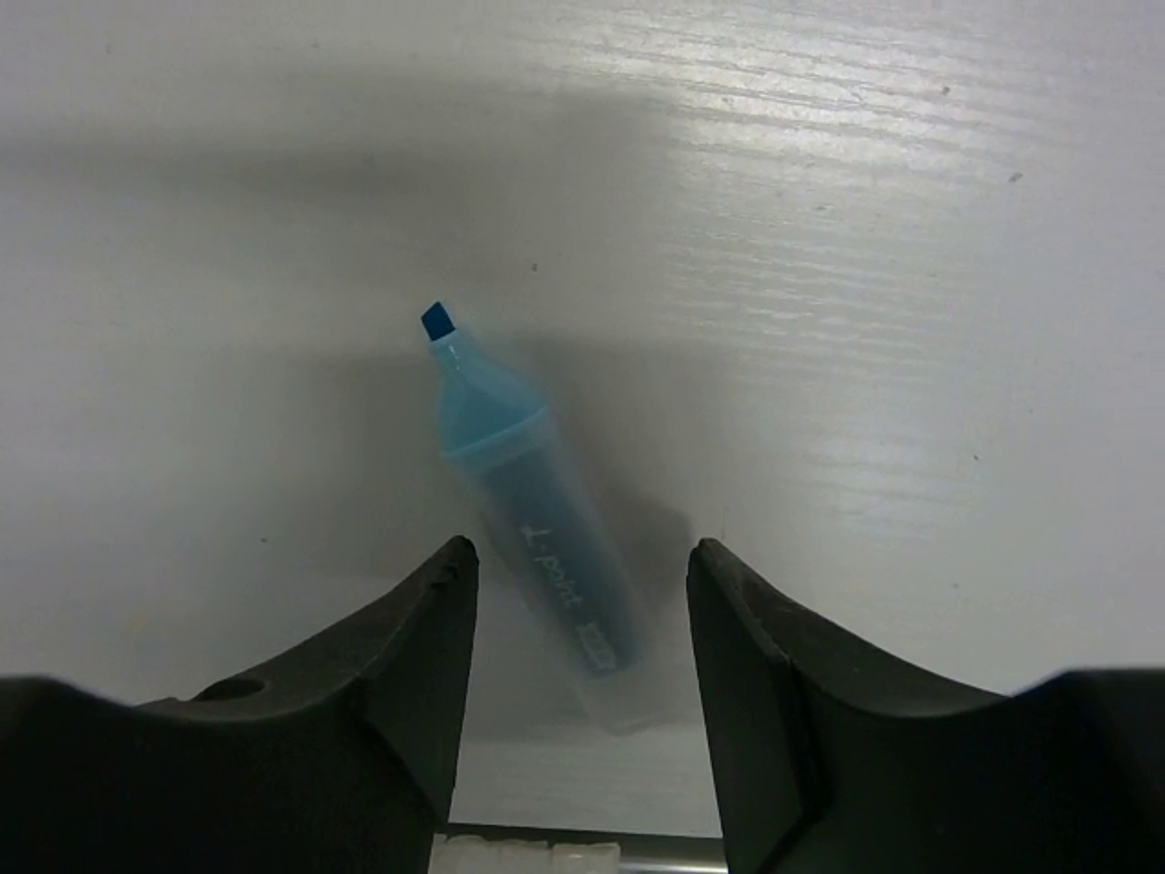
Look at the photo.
How far is the light blue plastic highlighter from me, looking through this camera?
13.0cm
how long the light blue plastic highlighter in real life
8.6cm
Is the light blue plastic highlighter more than 3cm wide, edge to edge? (yes/no)
no
